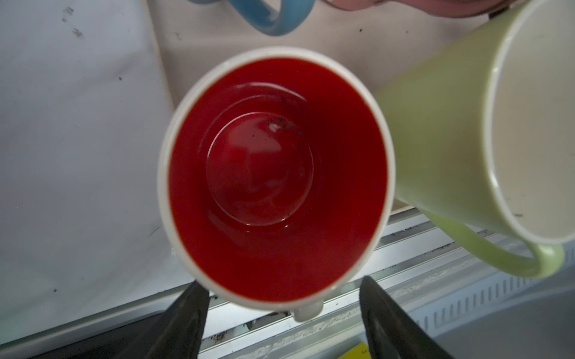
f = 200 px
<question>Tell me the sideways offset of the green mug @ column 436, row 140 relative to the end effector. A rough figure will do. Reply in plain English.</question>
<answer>Roughly 6cm right.</answer>
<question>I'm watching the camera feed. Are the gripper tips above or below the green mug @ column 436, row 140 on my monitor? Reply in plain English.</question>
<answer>The gripper tips appear below the green mug @ column 436, row 140 in the picture.</answer>
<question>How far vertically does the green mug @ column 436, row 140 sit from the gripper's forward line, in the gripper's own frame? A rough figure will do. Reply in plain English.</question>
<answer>It's 6cm up.</answer>
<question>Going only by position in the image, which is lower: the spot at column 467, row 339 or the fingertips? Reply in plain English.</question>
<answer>The spot at column 467, row 339 is lower in the image.</answer>
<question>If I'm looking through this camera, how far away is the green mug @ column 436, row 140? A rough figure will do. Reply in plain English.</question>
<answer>Roughly 8cm.</answer>
